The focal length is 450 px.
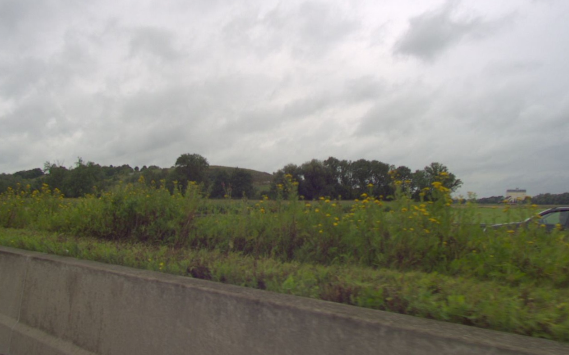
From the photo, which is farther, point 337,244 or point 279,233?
point 279,233

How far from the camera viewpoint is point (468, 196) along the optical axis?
12.7 ft

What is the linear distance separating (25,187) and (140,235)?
14.0 feet

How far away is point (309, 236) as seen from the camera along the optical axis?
4768mm

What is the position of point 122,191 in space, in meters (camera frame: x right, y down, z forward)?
(-2.73, 0.22, 7.37)

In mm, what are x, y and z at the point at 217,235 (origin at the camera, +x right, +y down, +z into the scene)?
(-787, 661, 5178)

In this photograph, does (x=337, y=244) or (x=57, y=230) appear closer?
(x=337, y=244)

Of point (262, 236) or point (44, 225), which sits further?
point (44, 225)

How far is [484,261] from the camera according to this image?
3.65m

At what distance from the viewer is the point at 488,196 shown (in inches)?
155

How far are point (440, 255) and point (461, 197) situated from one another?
556mm

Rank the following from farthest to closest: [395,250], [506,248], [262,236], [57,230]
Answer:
1. [57,230]
2. [262,236]
3. [395,250]
4. [506,248]

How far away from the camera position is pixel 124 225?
6385 mm

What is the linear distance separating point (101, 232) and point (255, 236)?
2.91 m

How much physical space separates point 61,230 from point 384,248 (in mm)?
5410

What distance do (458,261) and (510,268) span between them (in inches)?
13.5

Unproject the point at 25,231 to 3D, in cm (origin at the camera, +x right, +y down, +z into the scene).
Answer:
(-415, 84, 682)

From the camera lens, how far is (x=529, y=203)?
13.6 feet

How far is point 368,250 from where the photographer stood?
4477mm

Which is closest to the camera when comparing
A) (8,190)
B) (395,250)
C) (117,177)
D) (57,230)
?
(395,250)

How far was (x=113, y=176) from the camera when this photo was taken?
6.79 m

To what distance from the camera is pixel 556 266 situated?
11.1 feet

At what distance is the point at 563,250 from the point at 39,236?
252 inches
